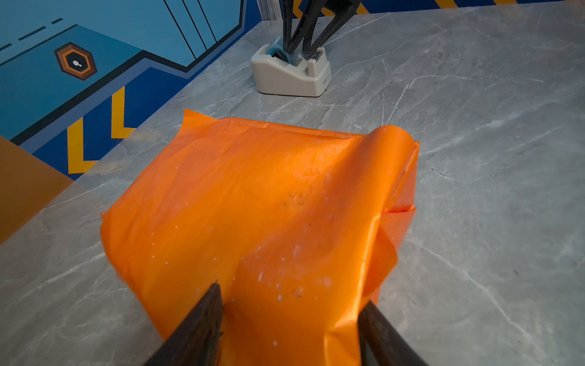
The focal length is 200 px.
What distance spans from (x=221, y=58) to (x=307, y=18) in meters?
0.29

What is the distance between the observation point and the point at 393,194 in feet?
0.29

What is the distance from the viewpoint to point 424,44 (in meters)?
0.31

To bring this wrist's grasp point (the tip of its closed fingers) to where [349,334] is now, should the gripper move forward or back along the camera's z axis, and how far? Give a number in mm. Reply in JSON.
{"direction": "back", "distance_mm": 30}

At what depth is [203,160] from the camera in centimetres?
15.1

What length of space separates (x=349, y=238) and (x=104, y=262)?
0.892 feet

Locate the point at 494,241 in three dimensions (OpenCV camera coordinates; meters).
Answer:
(0.152, 0.043, 0.150)

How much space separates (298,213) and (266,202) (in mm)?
21

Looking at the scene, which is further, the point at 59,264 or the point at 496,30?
the point at 496,30

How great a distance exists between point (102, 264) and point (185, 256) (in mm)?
185

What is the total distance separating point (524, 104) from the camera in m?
0.21

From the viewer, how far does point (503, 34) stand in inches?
10.95

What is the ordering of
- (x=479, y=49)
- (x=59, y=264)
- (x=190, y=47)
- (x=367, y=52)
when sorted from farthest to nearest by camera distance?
(x=190, y=47), (x=367, y=52), (x=479, y=49), (x=59, y=264)

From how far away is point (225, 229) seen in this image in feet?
0.37

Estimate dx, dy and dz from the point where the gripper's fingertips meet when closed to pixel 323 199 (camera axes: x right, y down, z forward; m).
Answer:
(0.018, -0.041, 0.006)

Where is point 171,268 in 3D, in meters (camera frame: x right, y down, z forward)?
(-0.063, 0.046, 0.113)

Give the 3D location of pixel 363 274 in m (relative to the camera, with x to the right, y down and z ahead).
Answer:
(0.027, 0.031, 0.072)

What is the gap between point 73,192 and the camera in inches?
12.31

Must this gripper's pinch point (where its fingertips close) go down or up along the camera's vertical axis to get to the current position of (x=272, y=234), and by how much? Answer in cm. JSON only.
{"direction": "up", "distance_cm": 2.5}

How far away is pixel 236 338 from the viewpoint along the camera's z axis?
0.08 metres

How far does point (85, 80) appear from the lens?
330 millimetres

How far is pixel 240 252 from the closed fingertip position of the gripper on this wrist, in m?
0.03

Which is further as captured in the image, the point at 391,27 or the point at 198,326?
the point at 391,27

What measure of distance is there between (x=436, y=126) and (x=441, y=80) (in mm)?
81

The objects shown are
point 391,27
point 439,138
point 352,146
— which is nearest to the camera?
point 352,146

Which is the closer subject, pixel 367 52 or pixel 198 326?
pixel 198 326

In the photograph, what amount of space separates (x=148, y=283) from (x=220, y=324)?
5.3cm
